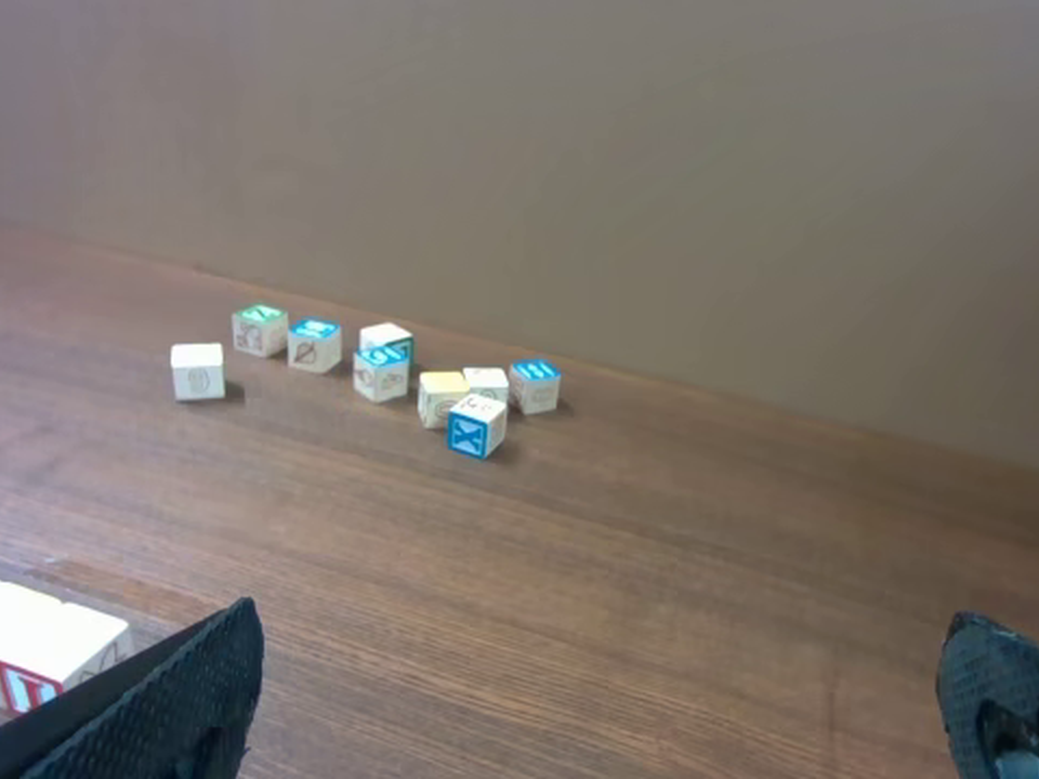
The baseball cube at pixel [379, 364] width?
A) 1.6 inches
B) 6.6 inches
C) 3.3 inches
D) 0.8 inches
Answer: A) 1.6 inches
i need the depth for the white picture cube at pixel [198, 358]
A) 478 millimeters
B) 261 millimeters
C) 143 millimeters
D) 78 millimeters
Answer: A) 478 millimeters
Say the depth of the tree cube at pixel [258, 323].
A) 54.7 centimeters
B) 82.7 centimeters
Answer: A) 54.7 centimeters
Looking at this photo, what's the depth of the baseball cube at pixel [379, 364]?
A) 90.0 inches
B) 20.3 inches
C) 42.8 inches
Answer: B) 20.3 inches
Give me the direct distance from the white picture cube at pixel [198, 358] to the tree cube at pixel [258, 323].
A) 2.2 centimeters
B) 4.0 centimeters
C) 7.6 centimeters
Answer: C) 7.6 centimeters
